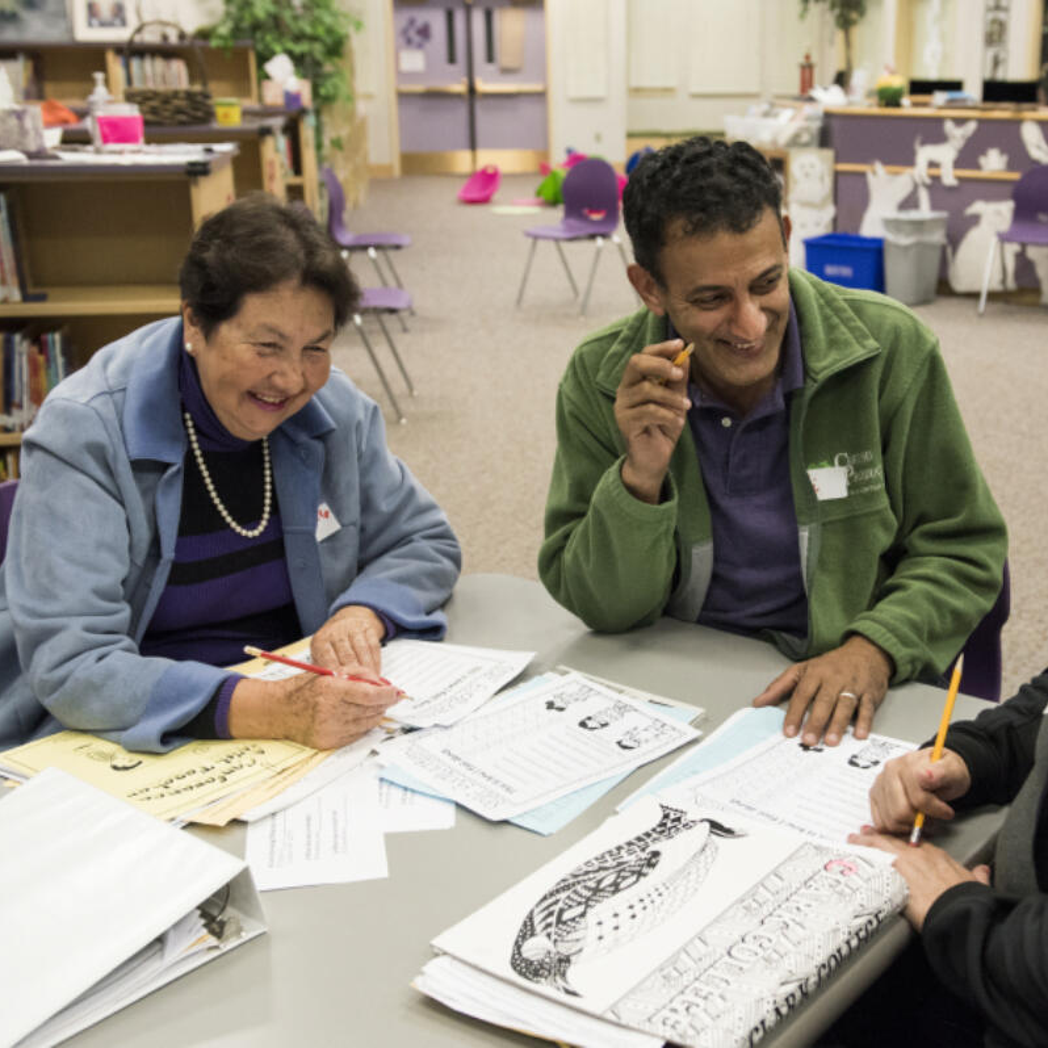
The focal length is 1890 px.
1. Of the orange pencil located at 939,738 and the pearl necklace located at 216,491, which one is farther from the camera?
The pearl necklace
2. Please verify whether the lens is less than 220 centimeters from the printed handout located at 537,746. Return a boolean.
True
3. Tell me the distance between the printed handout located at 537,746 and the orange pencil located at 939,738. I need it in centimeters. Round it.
34 centimeters
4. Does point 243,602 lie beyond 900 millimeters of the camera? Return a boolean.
True
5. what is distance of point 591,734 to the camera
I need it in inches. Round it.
65 inches
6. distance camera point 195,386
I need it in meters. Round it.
1.83 meters
